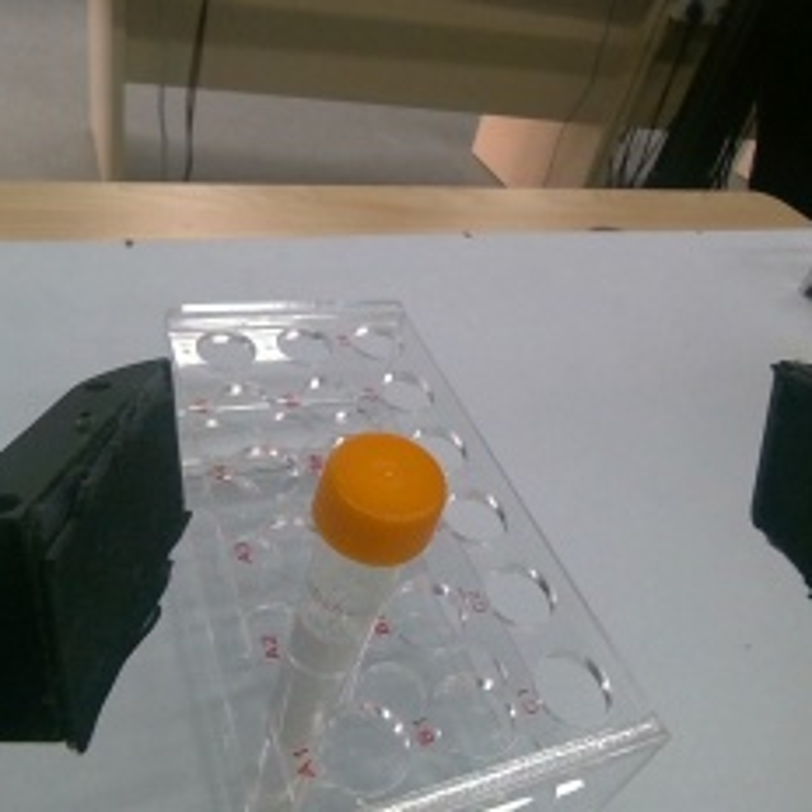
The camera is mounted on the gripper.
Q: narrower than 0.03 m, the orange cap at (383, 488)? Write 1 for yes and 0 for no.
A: 1
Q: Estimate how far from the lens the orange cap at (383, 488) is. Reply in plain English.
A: From the viewpoint of this photo, the orange cap at (383, 488) is 12.3 cm away.
